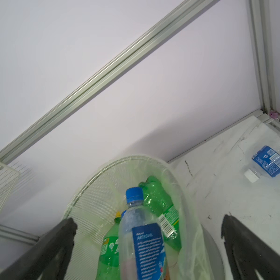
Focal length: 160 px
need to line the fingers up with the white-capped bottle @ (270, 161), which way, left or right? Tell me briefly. For the white-capped bottle @ (270, 161), it's right.
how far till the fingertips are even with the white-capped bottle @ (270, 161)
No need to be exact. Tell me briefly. Around 27 centimeters to go.
